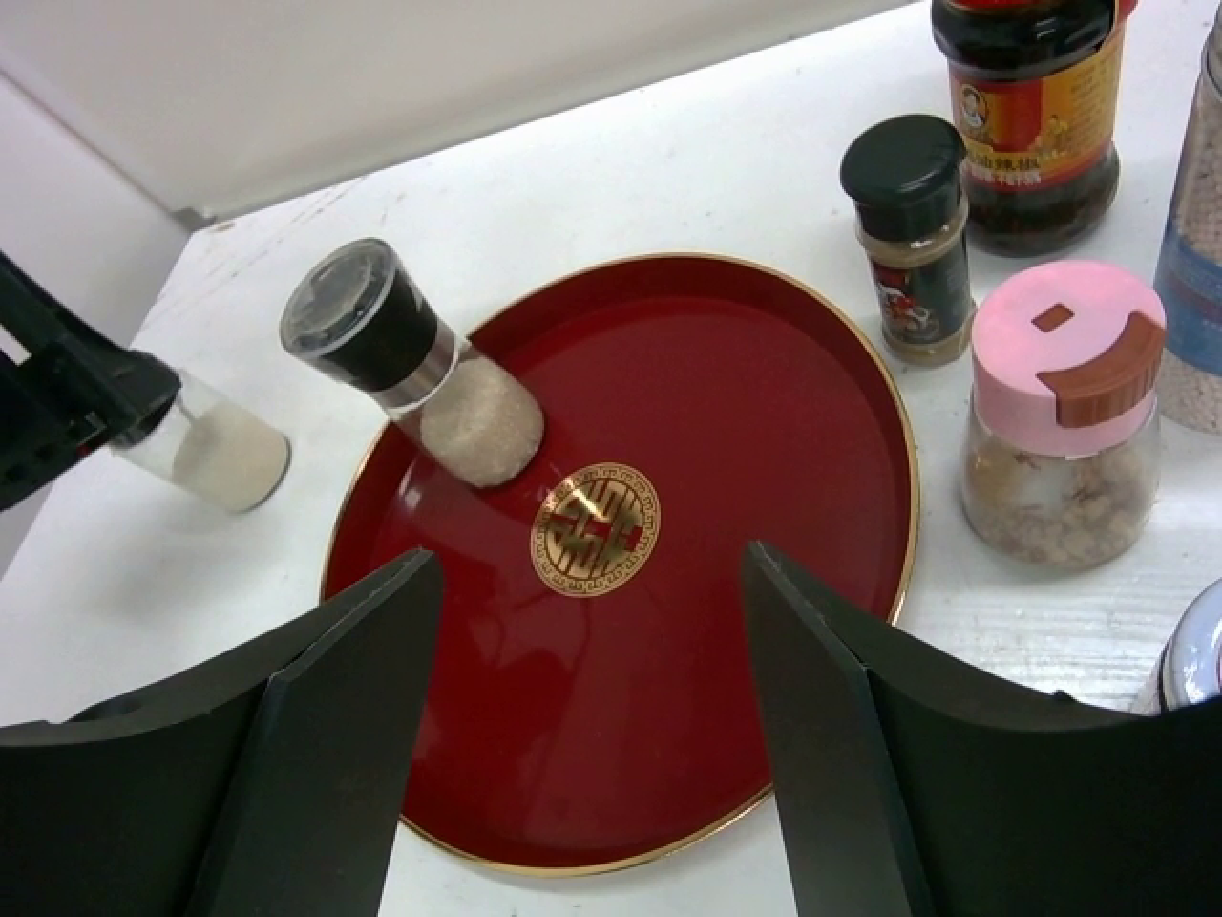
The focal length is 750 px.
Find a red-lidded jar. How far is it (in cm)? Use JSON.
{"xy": [1033, 62], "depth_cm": 25.7}
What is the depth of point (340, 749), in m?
0.10
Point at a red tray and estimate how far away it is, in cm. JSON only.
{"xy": [722, 411], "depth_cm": 36.6}
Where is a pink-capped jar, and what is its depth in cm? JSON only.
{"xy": [1066, 339], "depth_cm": 20.1}
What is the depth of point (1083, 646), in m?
0.26
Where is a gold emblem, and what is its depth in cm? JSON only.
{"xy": [596, 526], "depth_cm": 36.5}
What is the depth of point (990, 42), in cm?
25.7
